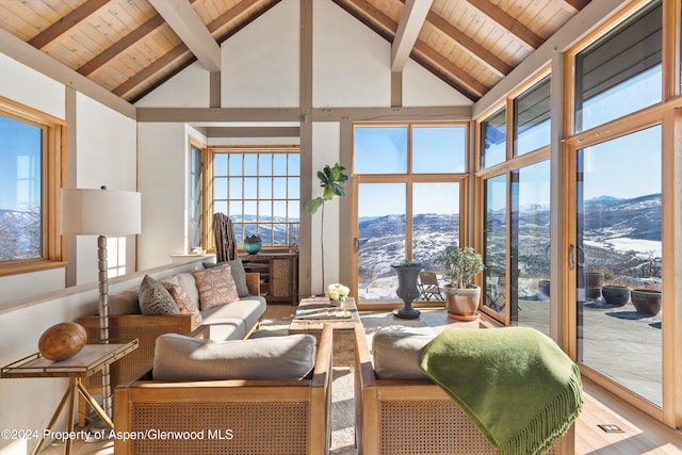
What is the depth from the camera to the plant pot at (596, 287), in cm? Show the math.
Edge pixels: (595, 271), (594, 300)
Physical size parallel to the image plane ≈ 24.1 cm
Size in pixels = sqrt((595 - 594)^2 + (300 - 271)^2) = 29 px
Focal length ≈ 370 px
Distance from the camera = focal length * physical size / size in pixels = 370 * 24.1 / 29 = 307.5 cm
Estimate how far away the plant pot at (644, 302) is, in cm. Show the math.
Edge pixels: (631, 301), (661, 301)
Physical size parallel to the image plane ≈ 21.7 cm
Size in pixels = 661 - 631 = 30 px
Distance from the camera = focal length * physical size / size in pixels = 370 * 21.7 / 30 = 267.6 cm
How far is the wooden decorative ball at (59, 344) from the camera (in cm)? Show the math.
Edge pixels: (38, 341), (87, 341)
Physical size parallel to the image plane ≈ 24.8 cm
Size in pixels = 87 - 38 = 49 px
Distance from the camera = focal length * physical size / size in pixels = 370 * 24.8 / 49 = 187.3 cm
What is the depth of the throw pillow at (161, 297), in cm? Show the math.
Edge pixels: (139, 308), (179, 308)
Physical size parallel to the image plane ≈ 29.0 cm
Size in pixels = 179 - 139 = 40 px
Distance from the camera = focal length * physical size / size in pixels = 370 * 29.0 / 40 = 268.2 cm
